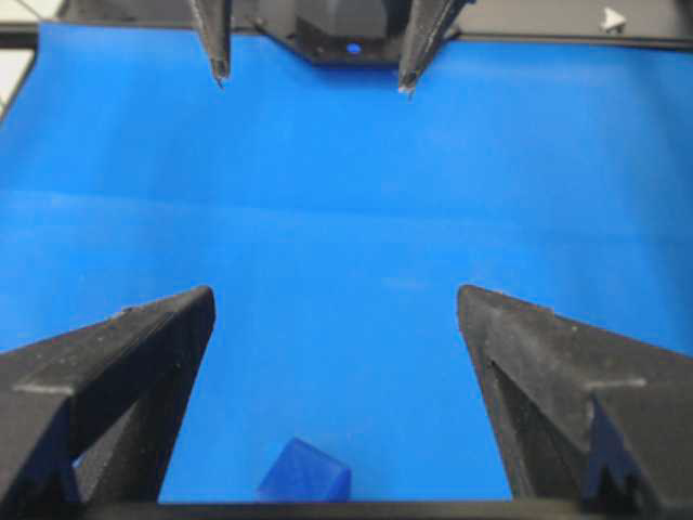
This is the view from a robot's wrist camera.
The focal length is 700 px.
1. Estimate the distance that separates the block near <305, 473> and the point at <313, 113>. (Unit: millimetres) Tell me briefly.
roughly 355mm
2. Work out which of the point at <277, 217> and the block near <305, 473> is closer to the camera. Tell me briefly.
Looks like the block near <305, 473>.
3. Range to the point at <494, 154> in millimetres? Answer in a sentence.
I'd estimate 587mm.
